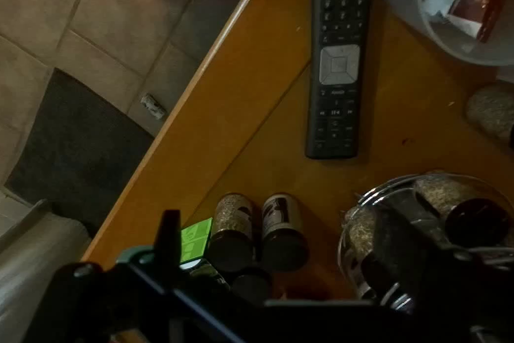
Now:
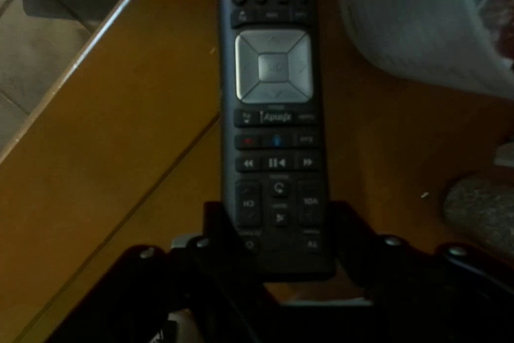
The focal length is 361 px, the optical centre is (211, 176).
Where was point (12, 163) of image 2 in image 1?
[183, 113]
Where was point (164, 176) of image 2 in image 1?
[271, 111]
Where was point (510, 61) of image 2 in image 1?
[479, 25]
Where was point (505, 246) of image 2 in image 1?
[495, 132]
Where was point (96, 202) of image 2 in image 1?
[232, 131]
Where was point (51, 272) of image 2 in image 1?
[209, 174]
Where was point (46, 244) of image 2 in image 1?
[205, 159]
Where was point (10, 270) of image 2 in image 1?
[186, 175]
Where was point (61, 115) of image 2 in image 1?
[209, 82]
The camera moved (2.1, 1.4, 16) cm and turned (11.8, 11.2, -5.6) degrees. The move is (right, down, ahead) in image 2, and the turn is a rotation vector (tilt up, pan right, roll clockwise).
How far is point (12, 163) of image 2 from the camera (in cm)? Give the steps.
Match in image 1: (183, 113)
Lens distortion: small
Corrected for the turn = (183, 113) rotated by (-11.8, -11.2, 5.6) degrees = (114, 181)
Parallax in x = 114 - 12 = 102 px
Pixels from centre = 114 - 211 = -97 px
Depth = (focal length · move right - pixels from centre · move ahead) / parallax = (361 · 2.1 - (-97) · 16) / 102 = (758.1 - (-1552)) / 102 = 2310.1 / 102 = 22.6 cm
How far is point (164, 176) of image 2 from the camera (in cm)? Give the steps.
Match in image 1: (271, 111)
Lens distortion: small
Corrected for the turn = (271, 111) rotated by (-11.8, -11.2, 5.6) degrees = (202, 189)
Parallax in x = 202 - 164 = 38 px
Pixels from centre = 202 - 211 = -9 px
Depth = (focal length · move right - pixels from centre · move ahead) / parallax = (361 · 2.1 - (-9) · 16) / 38 = (758.1 - (-144)) / 38 = 902.1 / 38 = 23.7 cm
